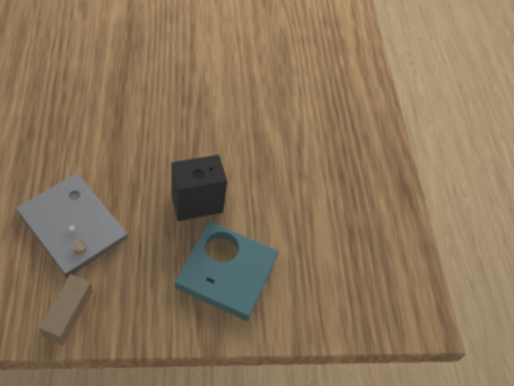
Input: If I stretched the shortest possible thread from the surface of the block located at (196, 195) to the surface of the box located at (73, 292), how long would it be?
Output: 149 millimeters
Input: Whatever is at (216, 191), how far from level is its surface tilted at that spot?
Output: 90°
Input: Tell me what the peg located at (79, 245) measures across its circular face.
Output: 16 millimeters
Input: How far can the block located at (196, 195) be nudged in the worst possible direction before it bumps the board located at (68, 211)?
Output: 71 millimeters
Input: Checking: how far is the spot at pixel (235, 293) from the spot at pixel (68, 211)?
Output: 251 millimeters
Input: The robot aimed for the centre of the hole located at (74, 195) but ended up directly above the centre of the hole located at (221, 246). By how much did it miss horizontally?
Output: 215 millimeters
